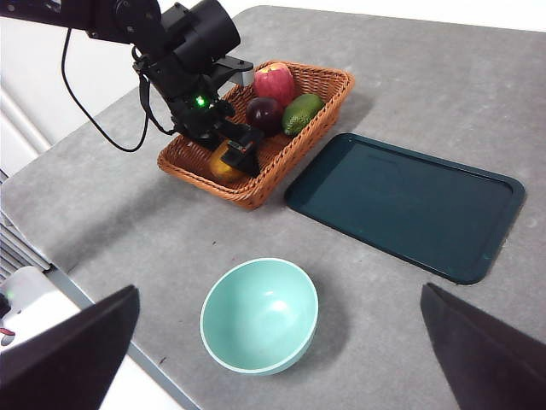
A gripper heading camera-left to come level with the golden oval fruit halts here. Which error is this, stopped short or overshot? Stopped short.
To push the plate located at x=405, y=206 out of the shot without it ever being centred, should the camera turn right or left? Left.
